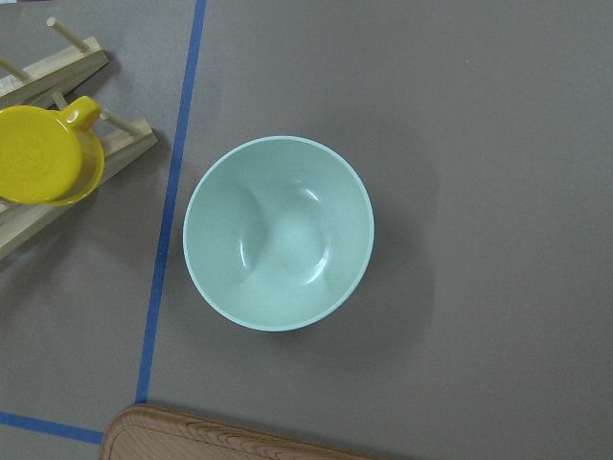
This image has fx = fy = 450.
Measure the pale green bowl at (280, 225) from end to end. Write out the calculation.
Physical size ≈ 13.4 cm
Opposite edges: (209, 303), (347, 164)
Size in the image = √((347 − 209)² + (303 − 164)²) = 196 px
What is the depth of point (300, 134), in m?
0.373
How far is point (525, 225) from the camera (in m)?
0.327
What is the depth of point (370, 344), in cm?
33.5
